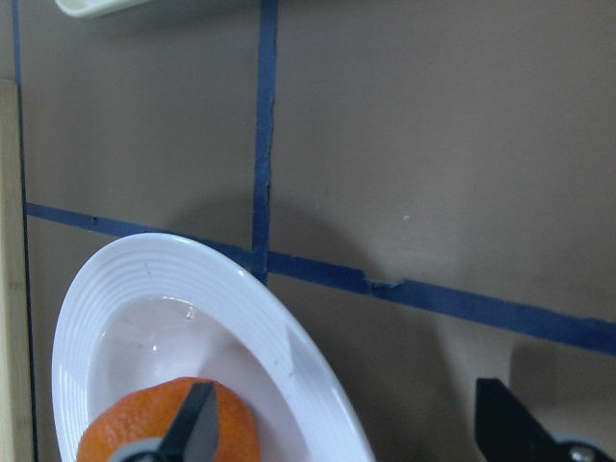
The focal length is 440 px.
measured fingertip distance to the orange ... 8.4 centimetres
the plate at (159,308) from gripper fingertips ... 10.2 centimetres
